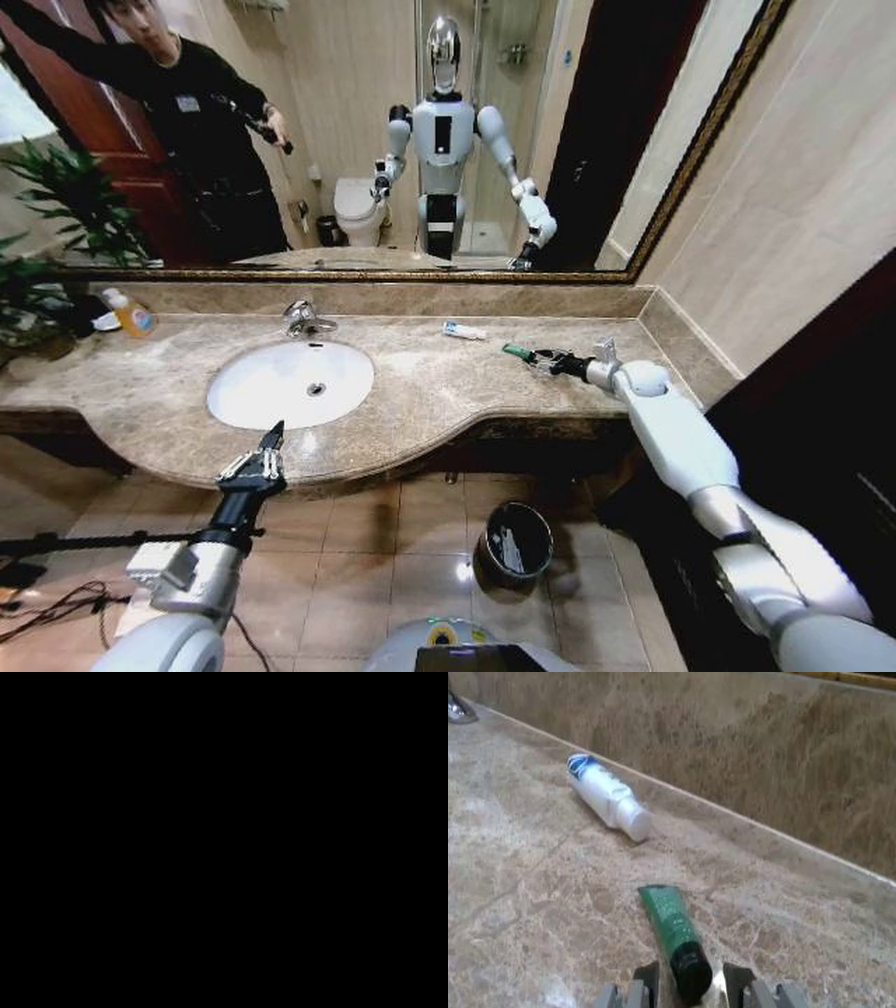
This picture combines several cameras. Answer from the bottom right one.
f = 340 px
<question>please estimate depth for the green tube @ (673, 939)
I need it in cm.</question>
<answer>22.1 centimetres</answer>
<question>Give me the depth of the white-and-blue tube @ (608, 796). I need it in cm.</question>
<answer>35.6 centimetres</answer>
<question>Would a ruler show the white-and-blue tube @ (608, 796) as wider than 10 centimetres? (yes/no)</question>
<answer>no</answer>
